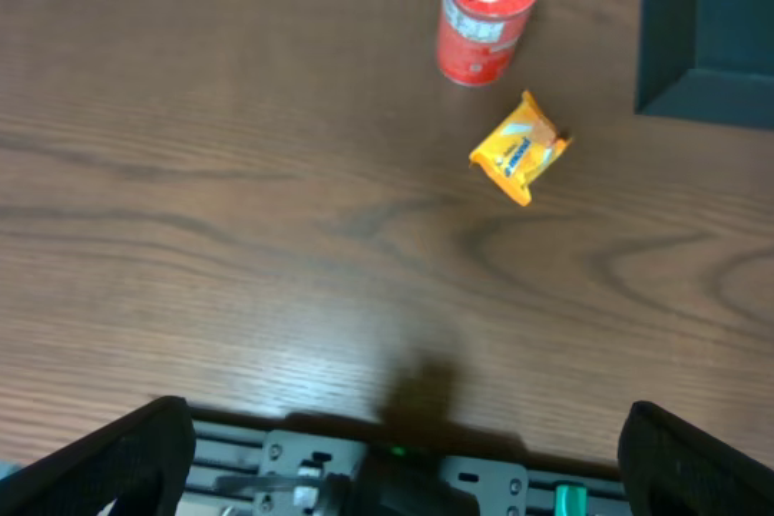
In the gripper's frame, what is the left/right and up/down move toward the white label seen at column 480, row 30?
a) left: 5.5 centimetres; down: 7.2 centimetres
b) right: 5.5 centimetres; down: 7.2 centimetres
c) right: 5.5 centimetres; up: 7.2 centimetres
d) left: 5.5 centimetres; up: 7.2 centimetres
c)
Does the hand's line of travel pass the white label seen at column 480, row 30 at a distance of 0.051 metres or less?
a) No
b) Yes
a)
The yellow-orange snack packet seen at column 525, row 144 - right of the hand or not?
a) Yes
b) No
a)
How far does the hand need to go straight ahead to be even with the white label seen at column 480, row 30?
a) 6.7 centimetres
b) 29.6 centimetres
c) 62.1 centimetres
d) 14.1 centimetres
b)
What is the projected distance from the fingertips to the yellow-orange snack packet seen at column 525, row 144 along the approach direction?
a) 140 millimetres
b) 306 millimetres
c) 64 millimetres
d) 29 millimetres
b)
